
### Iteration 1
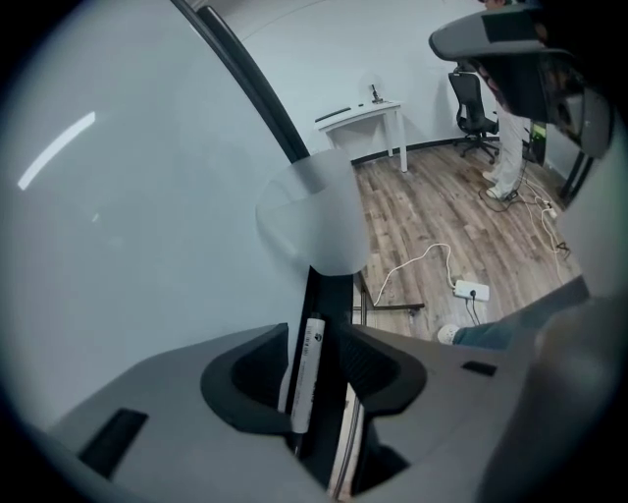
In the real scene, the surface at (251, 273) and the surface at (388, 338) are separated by 9 cm, point to point.
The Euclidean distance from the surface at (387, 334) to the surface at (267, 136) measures 20 cm.
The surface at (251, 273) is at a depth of 10 cm.

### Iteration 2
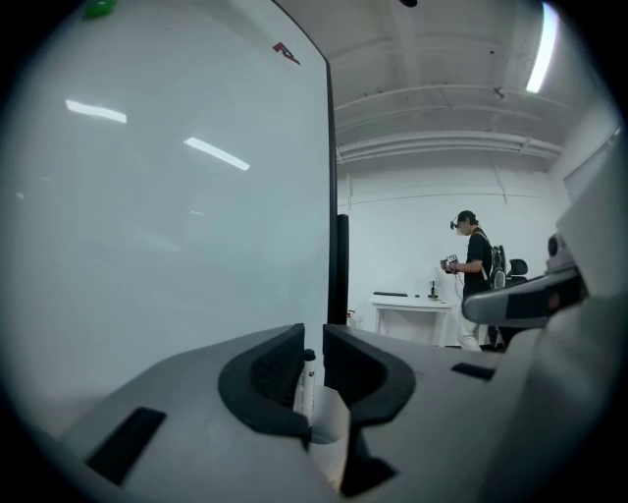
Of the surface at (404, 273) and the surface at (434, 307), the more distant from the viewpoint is the surface at (404, 273).
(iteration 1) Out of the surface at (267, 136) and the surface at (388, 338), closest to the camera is the surface at (388, 338).
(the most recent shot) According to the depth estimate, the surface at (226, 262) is 9 cm from the camera.
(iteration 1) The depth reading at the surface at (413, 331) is 69 cm.
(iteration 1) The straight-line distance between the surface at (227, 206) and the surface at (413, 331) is 100 cm.
